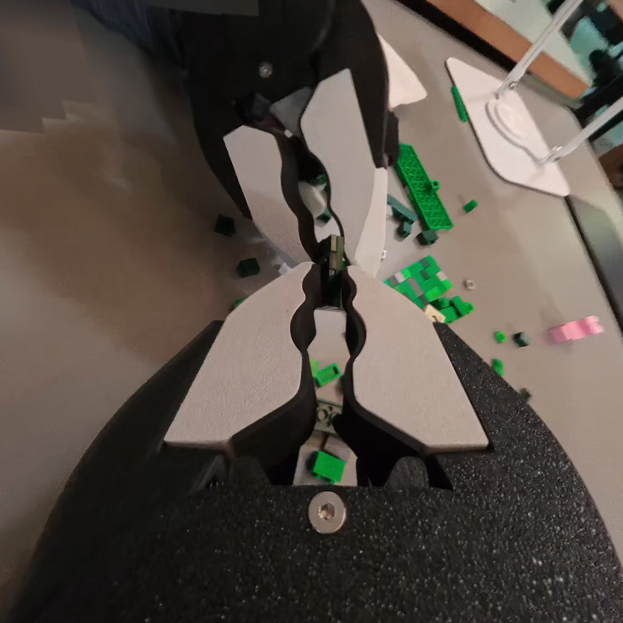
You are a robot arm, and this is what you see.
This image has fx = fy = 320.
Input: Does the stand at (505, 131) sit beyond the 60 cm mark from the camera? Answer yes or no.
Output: no
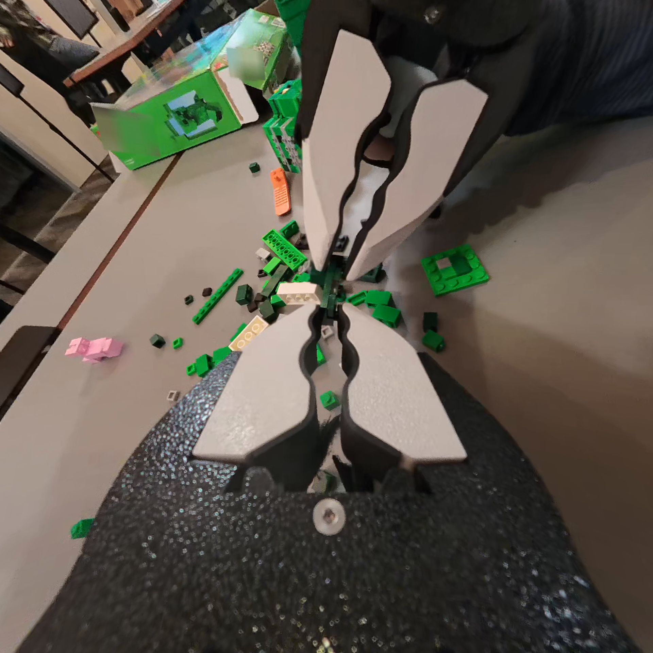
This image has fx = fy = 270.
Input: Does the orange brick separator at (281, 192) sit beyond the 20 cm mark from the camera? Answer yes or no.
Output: yes
